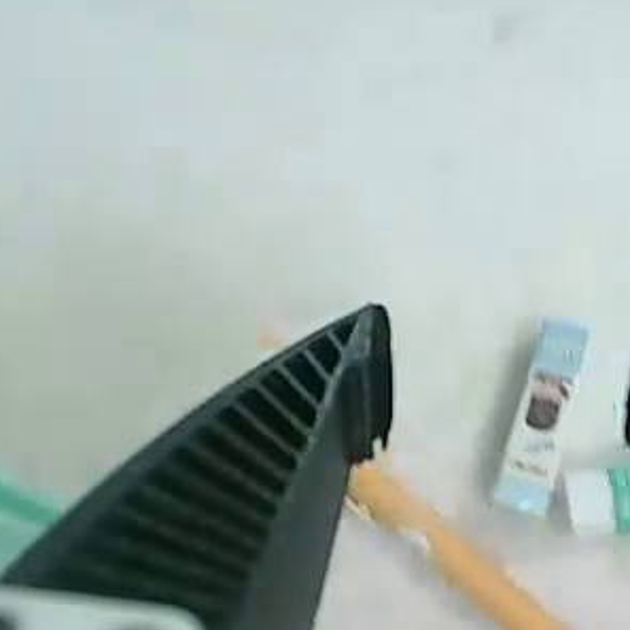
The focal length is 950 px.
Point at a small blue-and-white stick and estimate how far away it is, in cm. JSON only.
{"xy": [544, 438], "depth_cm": 29.9}
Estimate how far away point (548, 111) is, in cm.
38.1
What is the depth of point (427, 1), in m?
0.425
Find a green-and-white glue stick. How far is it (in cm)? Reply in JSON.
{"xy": [601, 495], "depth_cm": 29.5}
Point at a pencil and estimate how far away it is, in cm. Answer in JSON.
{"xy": [480, 582], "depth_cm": 28.4}
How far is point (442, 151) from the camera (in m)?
0.378
